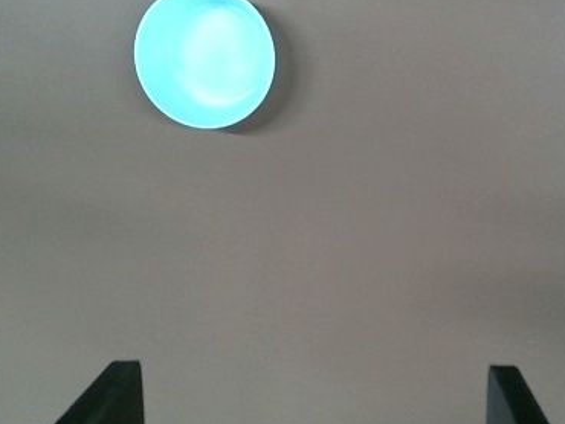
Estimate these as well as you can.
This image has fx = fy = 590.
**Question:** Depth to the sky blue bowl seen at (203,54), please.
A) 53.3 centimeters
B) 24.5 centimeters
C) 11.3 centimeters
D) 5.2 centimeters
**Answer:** A)

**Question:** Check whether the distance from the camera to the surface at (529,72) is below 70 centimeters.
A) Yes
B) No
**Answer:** A)

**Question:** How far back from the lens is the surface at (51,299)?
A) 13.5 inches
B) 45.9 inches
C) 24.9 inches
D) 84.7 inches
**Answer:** C)

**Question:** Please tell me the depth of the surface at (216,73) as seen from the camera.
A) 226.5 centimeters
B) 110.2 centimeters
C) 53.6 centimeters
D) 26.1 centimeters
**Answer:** C)

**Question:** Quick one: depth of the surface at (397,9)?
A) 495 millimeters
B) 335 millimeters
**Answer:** A)

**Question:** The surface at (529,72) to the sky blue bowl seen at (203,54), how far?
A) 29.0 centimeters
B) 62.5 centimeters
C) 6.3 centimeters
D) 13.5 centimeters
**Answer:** A)

